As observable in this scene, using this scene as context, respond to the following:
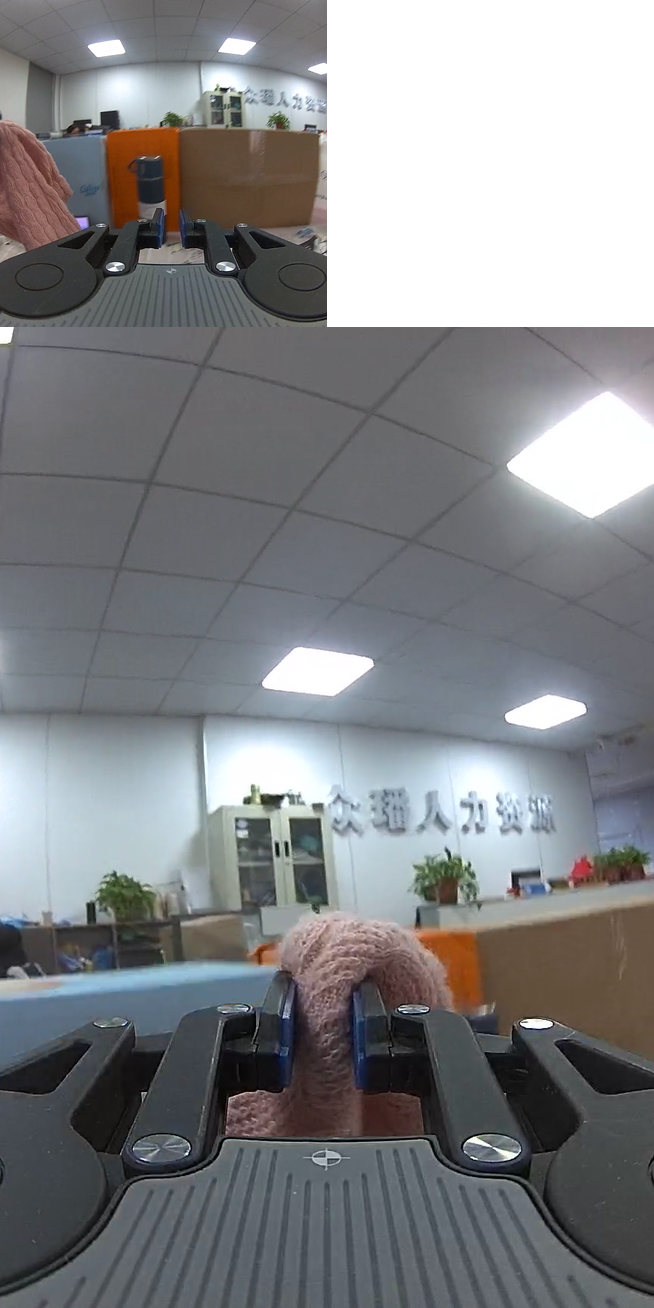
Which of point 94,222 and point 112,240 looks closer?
point 112,240

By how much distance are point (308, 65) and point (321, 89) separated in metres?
1.348

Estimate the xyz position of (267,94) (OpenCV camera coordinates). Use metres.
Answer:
(2.459, -1.662, 3.769)

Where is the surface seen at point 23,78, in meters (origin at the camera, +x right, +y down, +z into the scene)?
(-2.634, -1.612, 2.499)

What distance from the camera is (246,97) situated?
380.9 cm

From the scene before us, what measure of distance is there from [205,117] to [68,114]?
10.444ft

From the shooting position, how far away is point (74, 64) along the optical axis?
3334mm

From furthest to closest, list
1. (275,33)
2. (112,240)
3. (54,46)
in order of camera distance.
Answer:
(54,46) → (275,33) → (112,240)

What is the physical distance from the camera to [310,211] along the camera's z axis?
1.400 ft

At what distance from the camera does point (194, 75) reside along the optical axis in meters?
3.838

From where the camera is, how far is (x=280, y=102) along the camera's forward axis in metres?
3.783

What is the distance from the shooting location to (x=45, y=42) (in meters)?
2.114

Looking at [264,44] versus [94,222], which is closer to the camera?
[94,222]

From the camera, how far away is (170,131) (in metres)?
0.478

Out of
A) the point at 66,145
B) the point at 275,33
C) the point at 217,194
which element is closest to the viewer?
the point at 66,145

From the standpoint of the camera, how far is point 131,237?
7.6 cm

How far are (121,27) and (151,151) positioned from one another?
2718mm

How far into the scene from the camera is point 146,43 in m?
2.868

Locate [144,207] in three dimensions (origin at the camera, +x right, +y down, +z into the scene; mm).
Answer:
(-45, 104, 434)

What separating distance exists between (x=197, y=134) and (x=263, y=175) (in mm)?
209

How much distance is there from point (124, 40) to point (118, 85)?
4.265 feet

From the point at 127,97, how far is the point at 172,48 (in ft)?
4.783

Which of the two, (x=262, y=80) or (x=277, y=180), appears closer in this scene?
(x=277, y=180)
